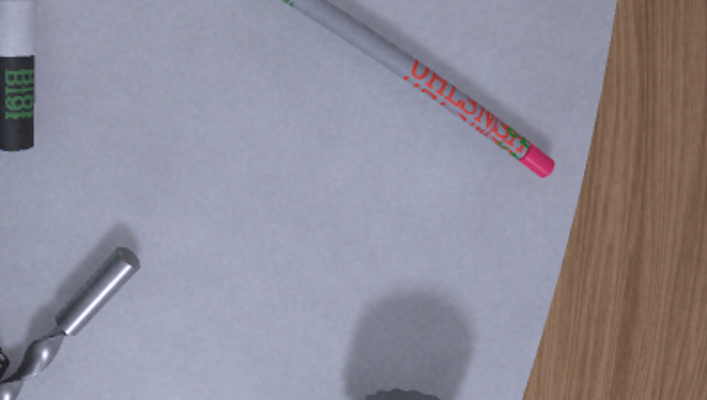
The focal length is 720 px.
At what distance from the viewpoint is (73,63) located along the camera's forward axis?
0.223 m

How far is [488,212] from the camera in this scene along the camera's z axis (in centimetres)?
26.3

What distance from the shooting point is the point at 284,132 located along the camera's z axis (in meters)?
0.242

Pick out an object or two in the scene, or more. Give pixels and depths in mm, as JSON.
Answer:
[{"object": "battery", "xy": [13, 73], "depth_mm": 207}, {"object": "pen", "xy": [399, 64], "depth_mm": 234}]

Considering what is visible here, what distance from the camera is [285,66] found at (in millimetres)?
236

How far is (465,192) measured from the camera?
0.850ft

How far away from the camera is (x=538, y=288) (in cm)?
27.5

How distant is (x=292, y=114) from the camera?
241 millimetres

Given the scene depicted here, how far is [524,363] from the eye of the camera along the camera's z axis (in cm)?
28.4
